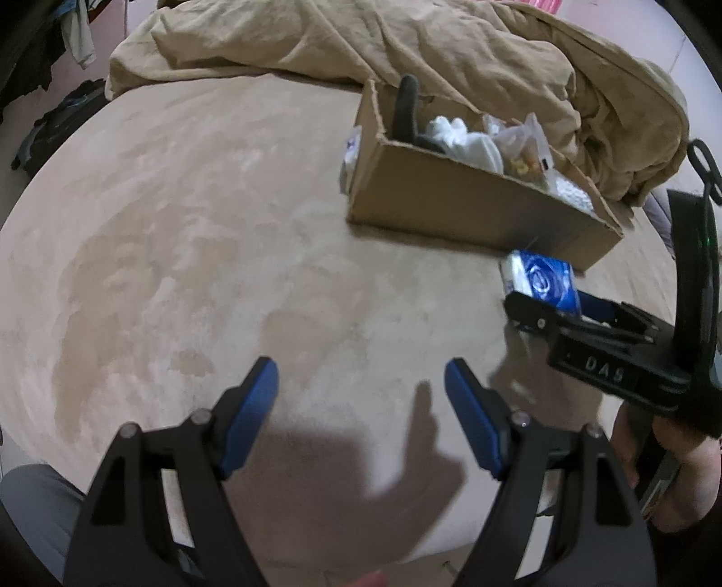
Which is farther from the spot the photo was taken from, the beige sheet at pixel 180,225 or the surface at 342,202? I think the surface at 342,202.
